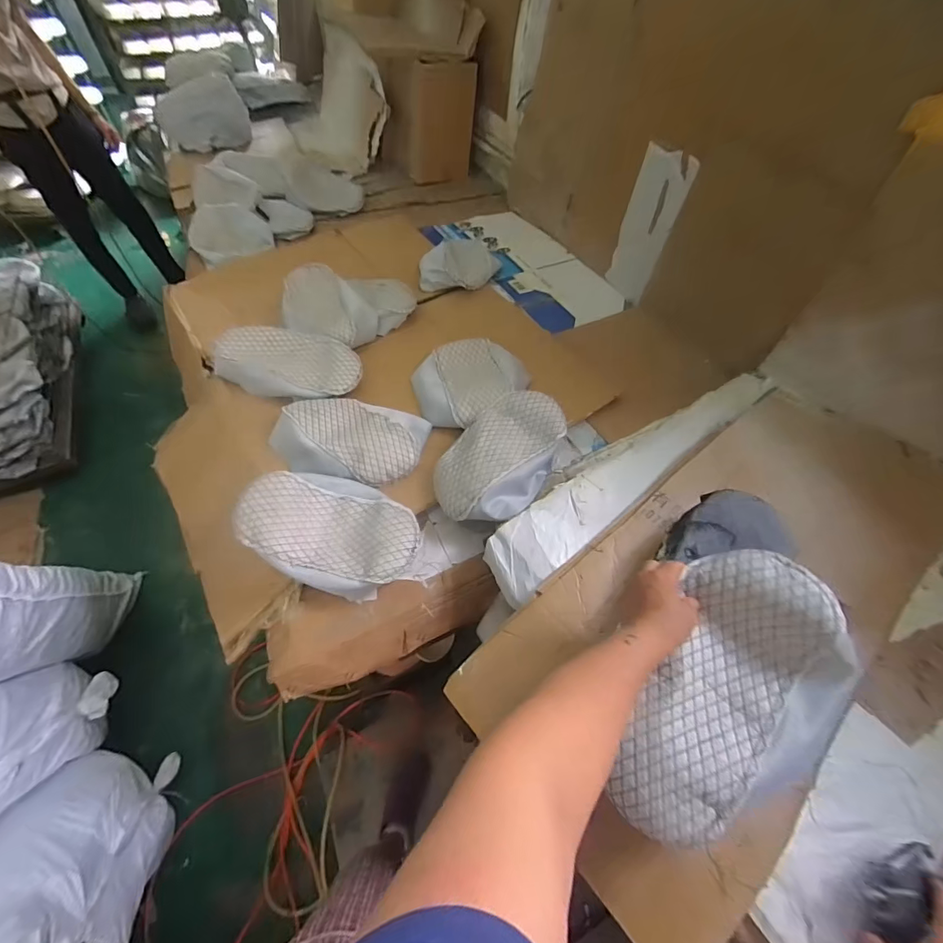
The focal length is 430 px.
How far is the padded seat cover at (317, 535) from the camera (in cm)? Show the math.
Opposite edges: (238, 500), (411, 563)
Physical size across the view ≈ 32.9 cm
Size in pixels = √((411 - 238)² + (563 - 500)²) = 184 px
Depth = focal length × physical size / size in pixels = 430 × 32.9 / 184 = 76.9 cm
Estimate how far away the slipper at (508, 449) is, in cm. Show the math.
Opposite edges: (554, 399), (450, 518)
Physical size across the view ≈ 30.1 cm
Size in pixels = √((554 - 450)² + (518 - 399)²) = 158 px
Depth = focal length × physical size / size in pixels = 430 × 30.1 / 158 = 81.9 cm
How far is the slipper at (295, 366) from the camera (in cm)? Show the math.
Opposite edges: (209, 359), (362, 366)
Physical size across the view ≈ 35.4 cm
Size in pixels = √((362 - 209)² + (366 - 359)²) = 153 px
Depth = focal length × physical size / size in pixels = 430 × 35.4 / 153 = 99.5 cm
